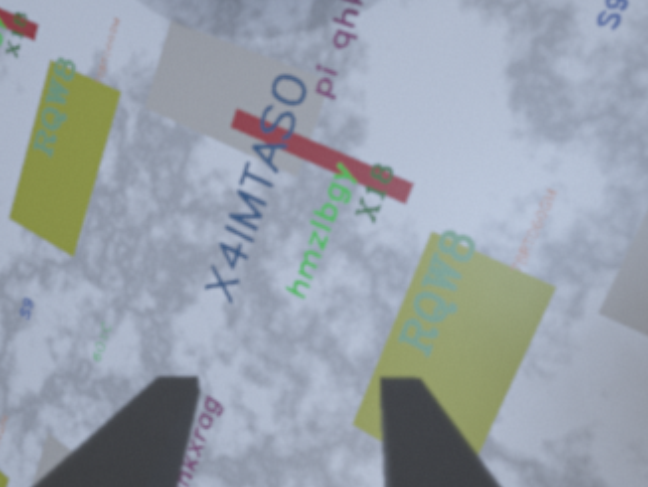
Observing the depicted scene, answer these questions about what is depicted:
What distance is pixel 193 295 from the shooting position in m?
0.324

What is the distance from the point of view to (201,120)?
31.9 cm

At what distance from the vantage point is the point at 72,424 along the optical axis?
0.362 m

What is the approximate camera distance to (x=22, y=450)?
38.0 centimetres

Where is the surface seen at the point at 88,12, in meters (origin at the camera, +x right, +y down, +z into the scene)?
(-0.114, -0.112, 0.348)

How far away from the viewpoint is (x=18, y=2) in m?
0.370

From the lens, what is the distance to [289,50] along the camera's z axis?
0.297 meters

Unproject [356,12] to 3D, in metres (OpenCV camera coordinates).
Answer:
(0.013, -0.091, 0.283)

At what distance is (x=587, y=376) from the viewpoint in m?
0.246

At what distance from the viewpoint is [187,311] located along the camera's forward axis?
1.069 feet

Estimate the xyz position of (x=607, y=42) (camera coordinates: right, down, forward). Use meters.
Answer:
(0.096, -0.068, 0.241)

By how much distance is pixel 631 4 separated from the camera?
237 millimetres
